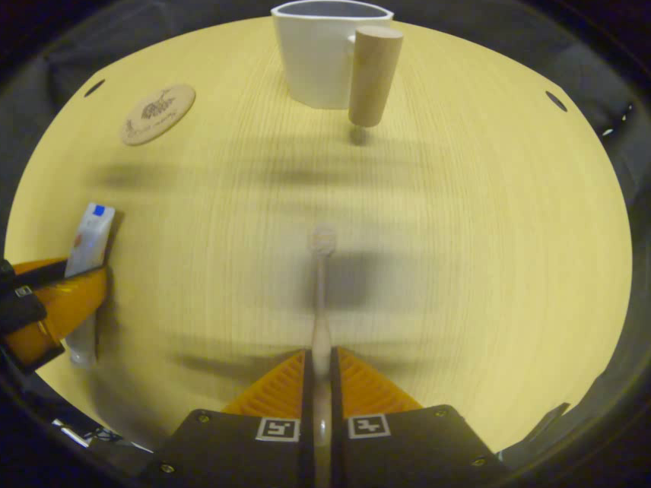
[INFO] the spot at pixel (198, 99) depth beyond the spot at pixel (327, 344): 1.3 in
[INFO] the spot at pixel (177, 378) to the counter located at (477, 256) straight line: 9.9 in
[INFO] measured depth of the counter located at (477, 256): 6.1 in
